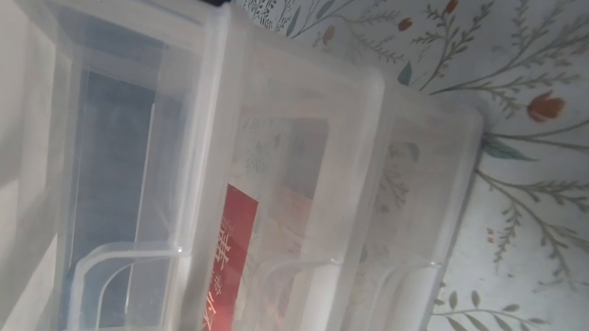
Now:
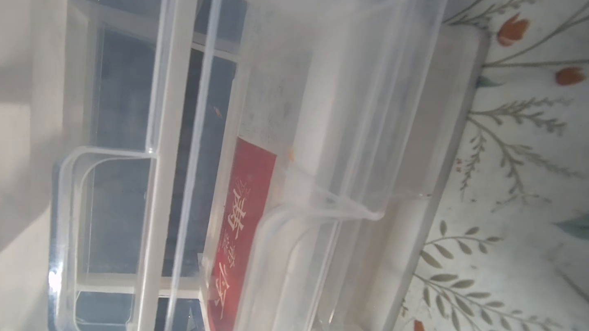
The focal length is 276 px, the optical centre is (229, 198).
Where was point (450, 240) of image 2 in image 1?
[485, 314]
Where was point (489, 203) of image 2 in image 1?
[529, 281]
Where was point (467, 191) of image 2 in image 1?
[502, 265]
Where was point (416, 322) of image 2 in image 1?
out of view
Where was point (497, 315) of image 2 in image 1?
out of view
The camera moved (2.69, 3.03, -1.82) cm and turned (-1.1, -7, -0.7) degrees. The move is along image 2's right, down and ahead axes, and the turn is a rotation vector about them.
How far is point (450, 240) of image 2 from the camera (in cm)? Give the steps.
In image 1: (485, 314)
Lens distortion: small, but non-square pixels can throw off triangulation
Estimated depth ~ 13.1 cm
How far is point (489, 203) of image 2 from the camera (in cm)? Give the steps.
In image 1: (529, 281)
Lens distortion: small
Corrected for the turn = (529, 281) rotated by (1.1, 7, 0.7) degrees = (611, 293)
Parallax in x = 611 - 489 = 122 px
Pixels from centre = 611 - 229 = 382 px
Depth = (focal length * move right - pixels from centre * move ahead) / parallax = (276 * 2.69 - 382 * (-1.82)) / 122 = (742.44 - (-695.24)) / 122 = 1437.68 / 122 = 11.8 cm
